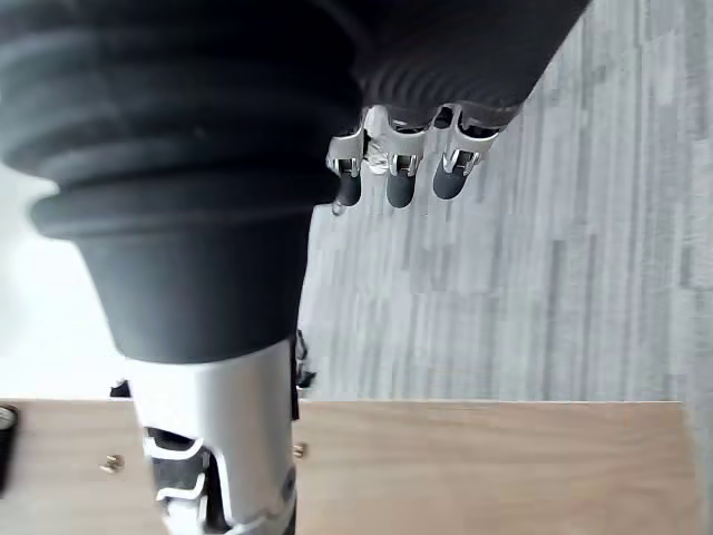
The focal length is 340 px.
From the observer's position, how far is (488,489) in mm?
130

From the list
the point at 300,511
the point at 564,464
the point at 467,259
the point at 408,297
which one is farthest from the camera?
the point at 408,297

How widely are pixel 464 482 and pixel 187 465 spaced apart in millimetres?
110

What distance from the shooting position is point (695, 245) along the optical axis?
0.531m

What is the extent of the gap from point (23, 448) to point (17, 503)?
26mm

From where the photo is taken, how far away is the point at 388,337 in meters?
1.192

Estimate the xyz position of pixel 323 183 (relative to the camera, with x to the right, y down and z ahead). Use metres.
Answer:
(-0.004, -0.019, 0.064)

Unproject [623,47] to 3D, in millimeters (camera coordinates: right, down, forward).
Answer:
(569, -479, 675)

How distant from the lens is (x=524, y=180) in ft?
2.699

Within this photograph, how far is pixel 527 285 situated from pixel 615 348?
8.38 inches

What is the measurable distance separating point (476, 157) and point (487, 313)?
30.79 inches

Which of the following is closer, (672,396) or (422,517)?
(422,517)

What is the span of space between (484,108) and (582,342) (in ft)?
2.388

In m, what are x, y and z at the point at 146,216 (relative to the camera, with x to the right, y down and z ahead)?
(-0.030, -0.010, 0.051)

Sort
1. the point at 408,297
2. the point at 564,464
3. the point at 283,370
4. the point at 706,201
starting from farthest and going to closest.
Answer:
the point at 408,297
the point at 706,201
the point at 564,464
the point at 283,370

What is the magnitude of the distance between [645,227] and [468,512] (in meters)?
0.704

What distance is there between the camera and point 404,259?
1.173 m

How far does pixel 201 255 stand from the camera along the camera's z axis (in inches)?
2.10

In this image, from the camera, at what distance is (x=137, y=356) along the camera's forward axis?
61mm

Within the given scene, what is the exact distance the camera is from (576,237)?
70.0 cm

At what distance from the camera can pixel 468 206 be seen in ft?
3.145

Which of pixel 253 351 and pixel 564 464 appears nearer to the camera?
pixel 253 351

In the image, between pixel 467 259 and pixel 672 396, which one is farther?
pixel 467 259
